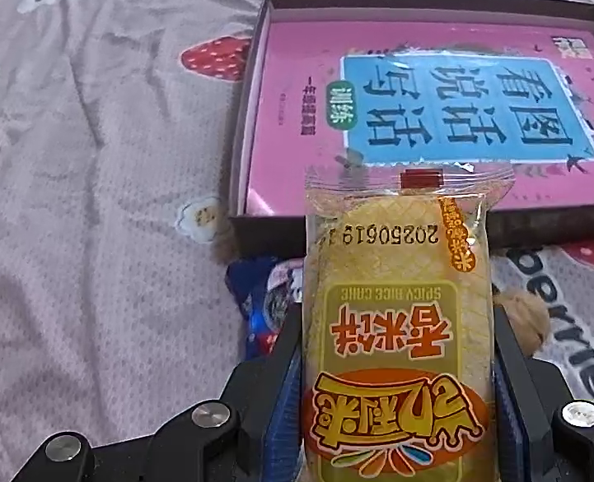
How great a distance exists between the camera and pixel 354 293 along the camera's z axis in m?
0.102

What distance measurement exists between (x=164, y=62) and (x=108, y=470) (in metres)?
0.349

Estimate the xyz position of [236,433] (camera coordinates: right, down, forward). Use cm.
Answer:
(-1.1, 3.2, 8.1)

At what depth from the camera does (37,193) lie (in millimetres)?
294

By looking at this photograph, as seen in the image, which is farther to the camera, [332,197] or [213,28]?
[213,28]

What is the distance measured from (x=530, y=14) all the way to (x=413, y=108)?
16.7 cm

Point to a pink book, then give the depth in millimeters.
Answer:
[458, 108], 321 millimeters

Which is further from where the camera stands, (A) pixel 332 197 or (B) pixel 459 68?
(B) pixel 459 68

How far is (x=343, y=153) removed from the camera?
0.304 metres

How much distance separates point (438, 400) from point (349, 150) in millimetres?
233

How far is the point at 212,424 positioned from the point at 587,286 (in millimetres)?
232

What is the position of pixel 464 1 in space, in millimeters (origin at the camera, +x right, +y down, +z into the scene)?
(133, -198, 371)

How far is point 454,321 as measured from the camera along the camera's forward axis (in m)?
0.095

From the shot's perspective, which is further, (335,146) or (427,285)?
(335,146)

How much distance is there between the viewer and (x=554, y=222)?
9.63 inches

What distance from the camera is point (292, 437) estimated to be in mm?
91

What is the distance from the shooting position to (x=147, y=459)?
0.073 m

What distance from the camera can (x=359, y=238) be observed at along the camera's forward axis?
0.351 feet
